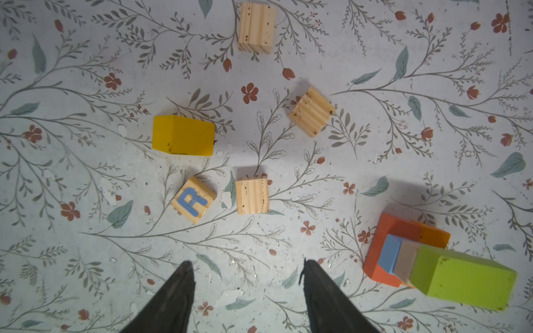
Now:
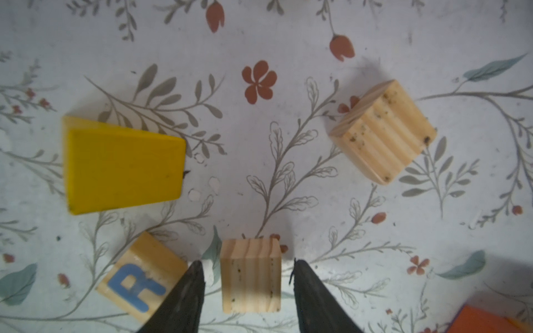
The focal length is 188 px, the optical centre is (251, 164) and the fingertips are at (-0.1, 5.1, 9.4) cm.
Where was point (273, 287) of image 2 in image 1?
[263, 195]
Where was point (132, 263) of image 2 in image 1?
[190, 187]
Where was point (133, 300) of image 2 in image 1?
[190, 209]
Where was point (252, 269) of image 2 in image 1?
[252, 186]
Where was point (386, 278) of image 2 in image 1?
[332, 197]
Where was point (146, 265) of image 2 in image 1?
[197, 188]
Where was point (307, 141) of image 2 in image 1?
[276, 120]
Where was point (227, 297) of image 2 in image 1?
[240, 204]
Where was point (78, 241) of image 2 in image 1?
[156, 185]
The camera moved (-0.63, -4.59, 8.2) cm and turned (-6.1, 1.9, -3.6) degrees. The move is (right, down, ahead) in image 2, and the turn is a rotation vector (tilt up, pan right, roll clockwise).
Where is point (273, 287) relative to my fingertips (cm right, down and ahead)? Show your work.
Same point in image 1: (263, 195)
Lens distortion: small
Without the rotation = (263, 195) rotated by (6.1, -1.9, 3.6) degrees = (255, 175)
Shift in y = 175 - 287 = -112 px
Pixels from centre = 175 - 164 = 11 px
Depth = (focal length * move down - pixels from centre * move ahead) / shift = (188 * (-4.59) - 11 * 8.2) / (-112) = (-862.92 - 90.2) / (-112) = -953.12 / (-112) = 8.5 cm
Right of the camera ≈ 1.0 cm
Down from the camera ≈ 5.2 cm
Offset = (right, down, depth) - fingertips = (1.0, 5.2, 8.5) - (-0.1, 5.1, 9.4) = (1.1, 0.1, -0.9) cm
Between the fingers? yes
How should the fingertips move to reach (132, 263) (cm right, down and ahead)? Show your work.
Same point in image 1: (190, 187)
Lens distortion: small
Without the rotation = (190, 187) rotated by (6.1, -1.9, 3.6) degrees = (183, 163)
Shift in y = 163 - 263 = -100 px
Pixels from centre = 163 - 164 = -1 px
Depth = (focal length * move down - pixels from centre * move ahead) / shift = (188 * (-4.59) - (-1) * 8.2) / (-100) = (-862.92 - (-8.2)) / (-100) = -854.72 / (-100) = 8.5 cm
Right of the camera ≈ -5.4 cm
Down from the camera ≈ 4.2 cm
Offset = (right, down, depth) - fingertips = (-5.4, 4.2, 8.5) - (-0.1, 5.1, 9.4) = (-5.3, -0.9, -0.9) cm
Between the fingers? no
